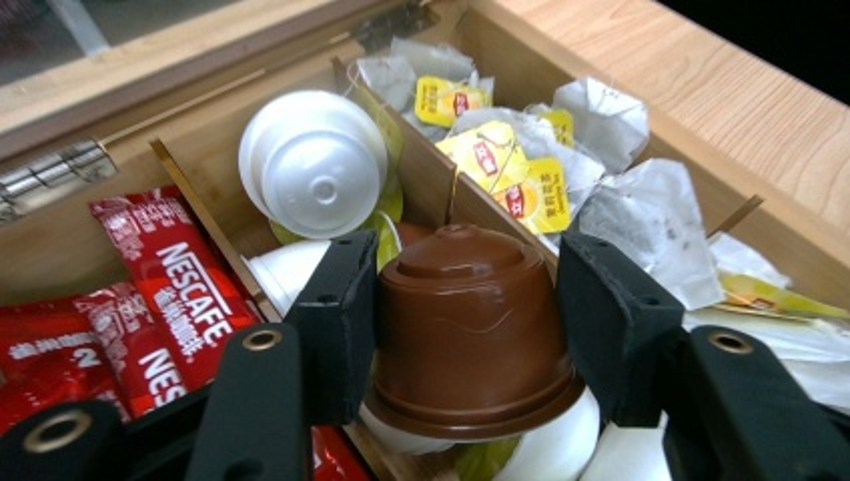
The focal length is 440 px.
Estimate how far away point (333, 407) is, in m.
0.071
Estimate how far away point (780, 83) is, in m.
0.287
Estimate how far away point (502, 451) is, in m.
0.122
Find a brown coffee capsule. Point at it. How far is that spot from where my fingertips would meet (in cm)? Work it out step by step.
Where the fingertips would meet: at (462, 269), depth: about 11.4 cm
Brown coffee capsule: at (466, 335), depth: about 7.5 cm
Ahead = object depth - fingertip depth = 7.5 - 11.4 = -3.9 cm
Right of the fingertips: about -0.3 cm
Down from the fingertips: about 0.9 cm
Total distance = sqrt(ahead^2 + right^2 + down^2) = sqrt((-3.9)^2 + (-0.3)^2 + 0.9^2) = 4.0 cm
